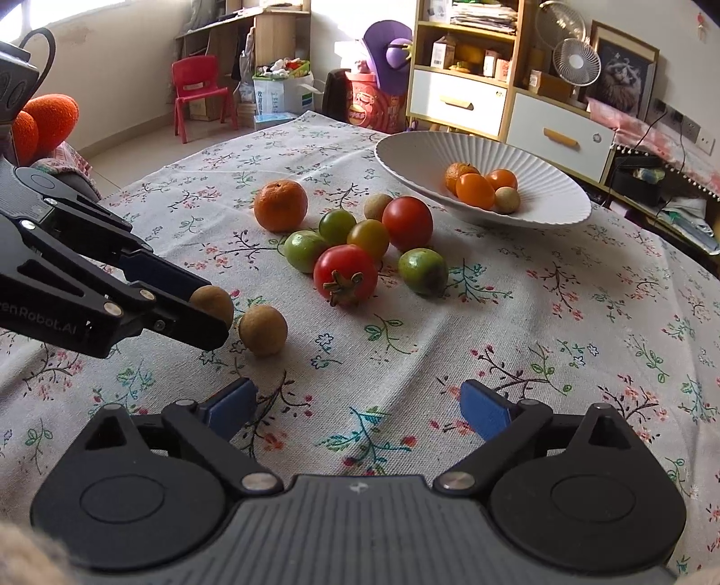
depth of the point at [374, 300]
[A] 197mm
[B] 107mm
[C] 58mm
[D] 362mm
A
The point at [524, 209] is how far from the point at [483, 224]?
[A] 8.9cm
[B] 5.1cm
B
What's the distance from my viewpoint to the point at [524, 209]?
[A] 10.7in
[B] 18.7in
A
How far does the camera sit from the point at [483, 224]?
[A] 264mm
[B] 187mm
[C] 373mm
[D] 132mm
A
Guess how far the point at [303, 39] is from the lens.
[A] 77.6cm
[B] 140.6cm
B
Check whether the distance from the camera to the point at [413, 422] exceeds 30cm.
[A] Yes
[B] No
B
